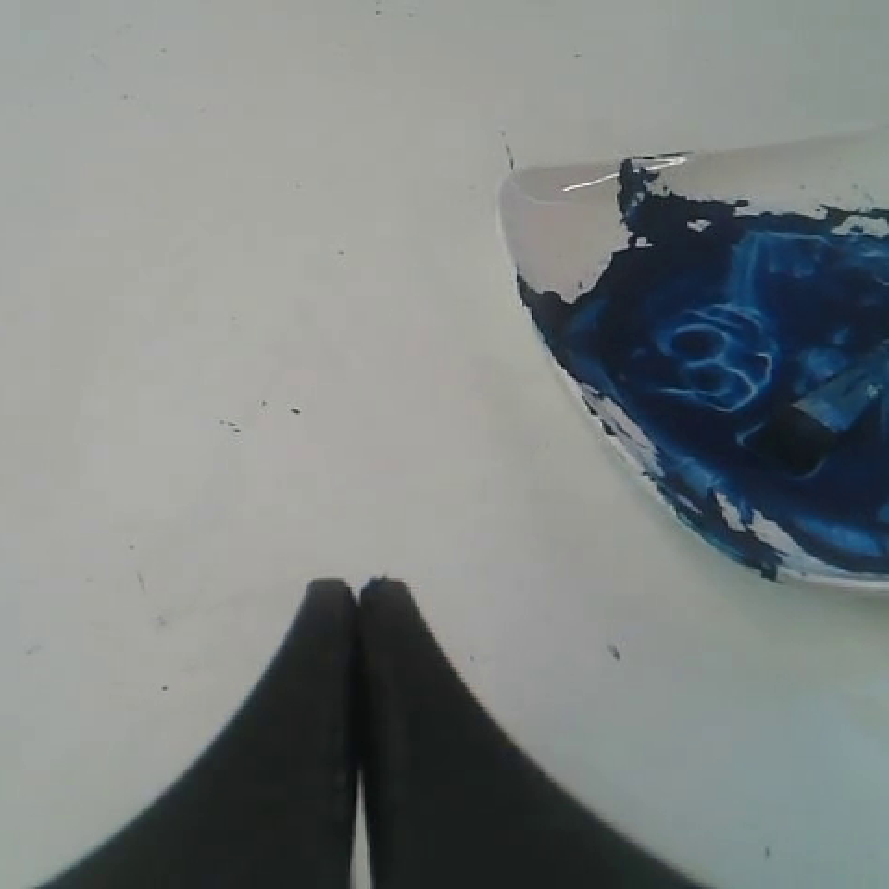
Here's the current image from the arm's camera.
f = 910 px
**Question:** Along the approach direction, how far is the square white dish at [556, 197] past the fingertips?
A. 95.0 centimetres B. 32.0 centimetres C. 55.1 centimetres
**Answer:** B

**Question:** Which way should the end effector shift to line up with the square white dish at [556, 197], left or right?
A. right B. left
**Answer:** A

